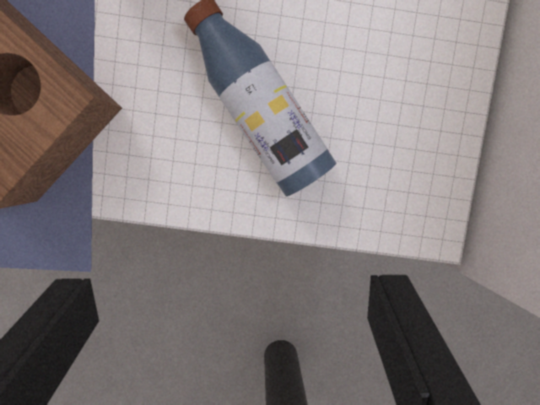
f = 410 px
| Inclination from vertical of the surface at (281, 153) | 68° |
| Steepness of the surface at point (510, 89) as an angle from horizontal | 90° |
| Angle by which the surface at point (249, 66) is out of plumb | 75° |
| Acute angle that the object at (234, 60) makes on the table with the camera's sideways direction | 56° |
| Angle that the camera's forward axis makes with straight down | 6° |
